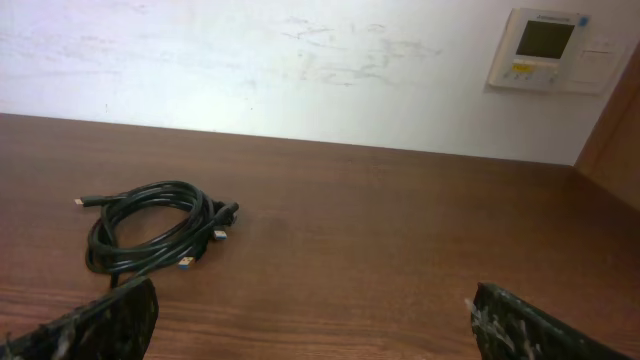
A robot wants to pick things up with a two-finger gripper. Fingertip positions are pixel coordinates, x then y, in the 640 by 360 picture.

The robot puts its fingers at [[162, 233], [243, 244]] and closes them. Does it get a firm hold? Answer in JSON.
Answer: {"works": true}

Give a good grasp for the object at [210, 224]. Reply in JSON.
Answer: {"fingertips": [[79, 237], [133, 235]]}

